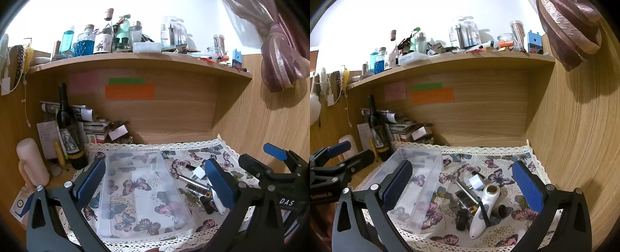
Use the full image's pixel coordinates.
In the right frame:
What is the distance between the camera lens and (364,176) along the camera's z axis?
32.9 cm

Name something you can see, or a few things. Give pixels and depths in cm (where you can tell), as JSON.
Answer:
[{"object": "dark cap", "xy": [501, 211], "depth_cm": 21.1}, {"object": "small dark bottle", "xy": [461, 220], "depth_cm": 20.5}, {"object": "dark striped lighter", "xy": [465, 199], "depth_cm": 25.9}, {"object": "butterfly-print cloth", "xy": [484, 161], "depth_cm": 41.2}, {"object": "clear plastic box", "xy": [418, 174]}, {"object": "white plug adapter", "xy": [476, 182], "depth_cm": 28.6}]

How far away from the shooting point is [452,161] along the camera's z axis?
16.98 inches

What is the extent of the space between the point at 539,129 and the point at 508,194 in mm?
226

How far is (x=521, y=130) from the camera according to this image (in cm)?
48.5

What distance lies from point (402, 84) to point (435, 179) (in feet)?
1.490

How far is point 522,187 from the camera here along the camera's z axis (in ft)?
0.272

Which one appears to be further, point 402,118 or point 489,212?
point 402,118

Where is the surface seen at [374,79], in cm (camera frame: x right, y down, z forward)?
(-28.5, -15.9, 28.6)

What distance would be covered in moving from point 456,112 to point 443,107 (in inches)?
2.34

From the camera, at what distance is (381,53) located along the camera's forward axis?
0.974 feet

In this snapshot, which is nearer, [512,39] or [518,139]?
[512,39]

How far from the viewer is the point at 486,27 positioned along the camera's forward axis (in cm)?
36.9

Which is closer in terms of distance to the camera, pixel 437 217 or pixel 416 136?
pixel 437 217

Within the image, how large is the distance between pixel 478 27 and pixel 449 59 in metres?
0.321

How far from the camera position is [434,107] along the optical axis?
516 millimetres

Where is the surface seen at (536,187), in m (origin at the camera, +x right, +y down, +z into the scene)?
(0.052, 0.041, 0.065)

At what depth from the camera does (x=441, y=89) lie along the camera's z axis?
48.1 centimetres
